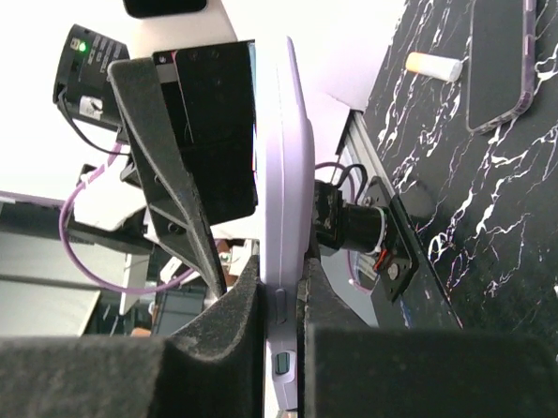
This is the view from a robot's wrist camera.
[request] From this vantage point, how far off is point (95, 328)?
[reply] 114.2 inches
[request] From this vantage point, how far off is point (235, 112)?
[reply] 9.0 inches
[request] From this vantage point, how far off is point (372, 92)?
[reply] 27.3 inches
